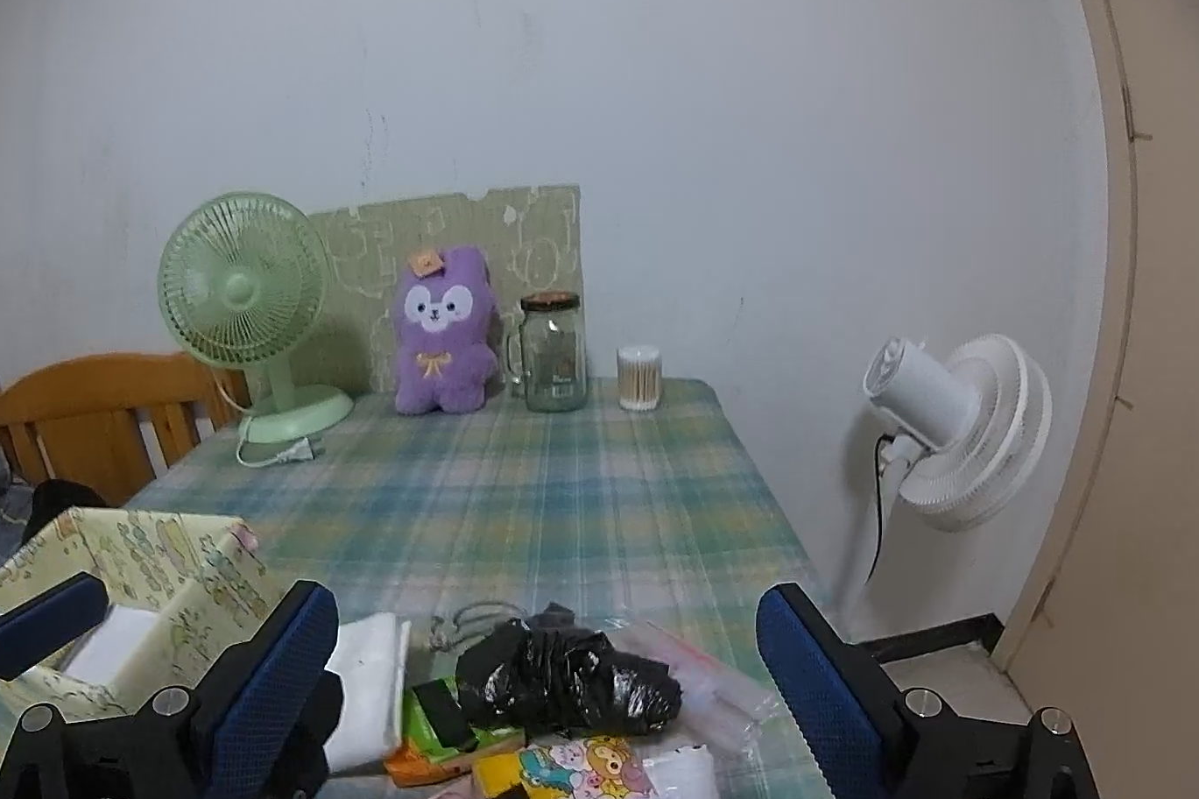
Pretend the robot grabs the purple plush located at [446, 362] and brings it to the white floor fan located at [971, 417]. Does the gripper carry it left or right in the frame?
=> right
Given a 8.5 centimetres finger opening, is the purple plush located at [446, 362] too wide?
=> yes
